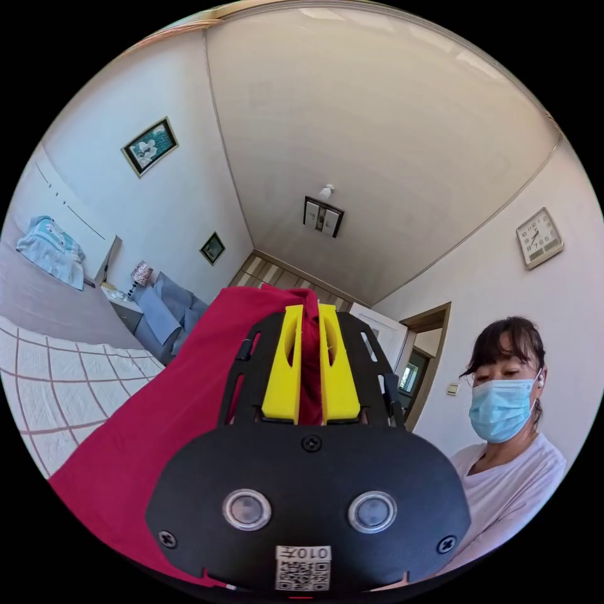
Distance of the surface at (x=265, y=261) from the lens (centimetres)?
~419.4 centimetres

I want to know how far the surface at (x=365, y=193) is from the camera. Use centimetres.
~173.8 centimetres

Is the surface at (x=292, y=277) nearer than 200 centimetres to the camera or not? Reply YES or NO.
NO

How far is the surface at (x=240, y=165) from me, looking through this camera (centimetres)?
~200.1 centimetres

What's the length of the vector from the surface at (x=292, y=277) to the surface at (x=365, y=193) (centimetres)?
~269.9 centimetres

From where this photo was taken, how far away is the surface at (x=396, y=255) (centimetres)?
~234.1 centimetres

